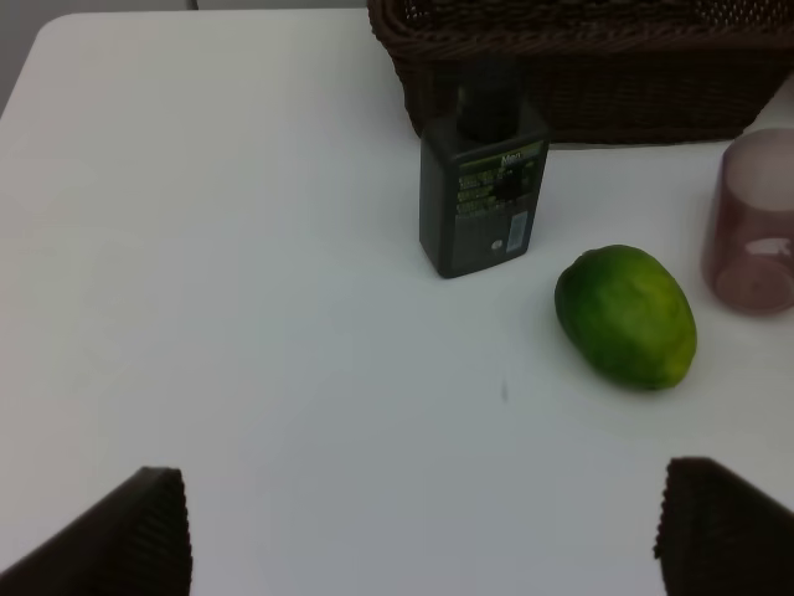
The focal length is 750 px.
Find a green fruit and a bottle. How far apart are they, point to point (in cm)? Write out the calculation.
Green fruit: at (624, 311), depth ~ 32.9 cm
Bottle: at (484, 152), depth ~ 32.8 cm
Difference in the image plane ~ 9.2 cm
Depth difference = 32.9 - 32.8 = 0.1 cm
Distance = sqrt(difference in the image plane**2 + depth difference**2) = sqrt(9.2**2 + 0.1**2) = 9.2 cm
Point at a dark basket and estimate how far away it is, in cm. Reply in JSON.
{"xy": [622, 71], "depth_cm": 40.9}
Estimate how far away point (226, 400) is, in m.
0.357
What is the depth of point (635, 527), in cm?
31.3
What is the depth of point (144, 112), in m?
0.502
